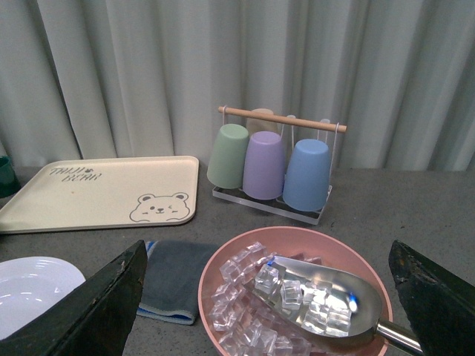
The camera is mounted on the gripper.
**Question:** What is the forward (approach-axis) distance from the jaw tips to the metal scoop? Roughly is fine. Tell me briefly.
**Answer:** 0.10 m forward.

**Question:** Sideways, where's the metal scoop compared to the fingertips? Roughly is fine. Tell me briefly.
**Answer:** Looks like 0.11 m right.

